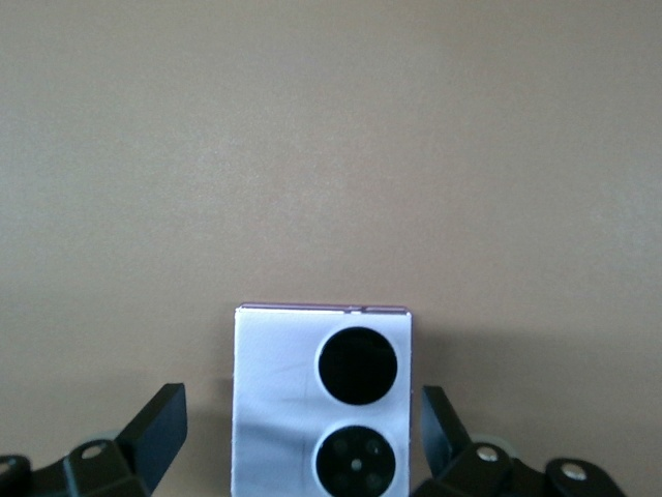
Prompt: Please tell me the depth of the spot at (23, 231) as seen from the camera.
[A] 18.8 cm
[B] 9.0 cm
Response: A

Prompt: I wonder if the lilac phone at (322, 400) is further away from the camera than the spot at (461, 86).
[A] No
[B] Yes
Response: A

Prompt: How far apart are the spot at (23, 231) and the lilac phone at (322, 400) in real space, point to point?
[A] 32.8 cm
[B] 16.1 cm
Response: B

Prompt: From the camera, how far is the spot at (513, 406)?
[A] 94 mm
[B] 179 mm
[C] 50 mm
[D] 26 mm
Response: B

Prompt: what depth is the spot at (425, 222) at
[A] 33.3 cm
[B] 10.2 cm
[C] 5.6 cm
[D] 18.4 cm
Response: D

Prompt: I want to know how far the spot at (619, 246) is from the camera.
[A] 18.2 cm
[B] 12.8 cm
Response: A

